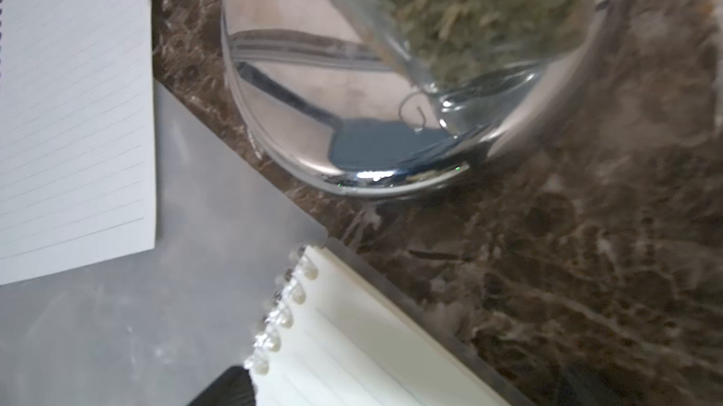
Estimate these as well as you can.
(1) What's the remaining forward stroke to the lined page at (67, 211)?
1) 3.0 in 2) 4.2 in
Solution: 2
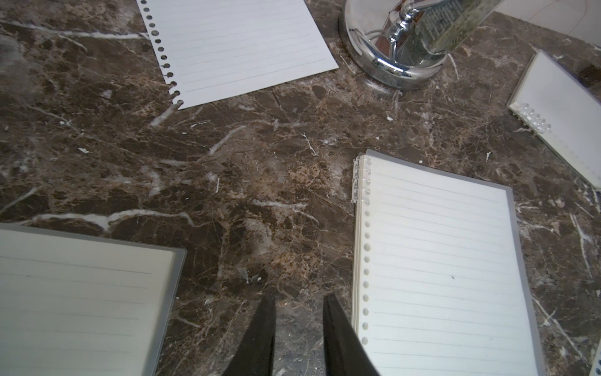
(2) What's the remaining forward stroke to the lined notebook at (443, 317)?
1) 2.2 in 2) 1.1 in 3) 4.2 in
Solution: 1
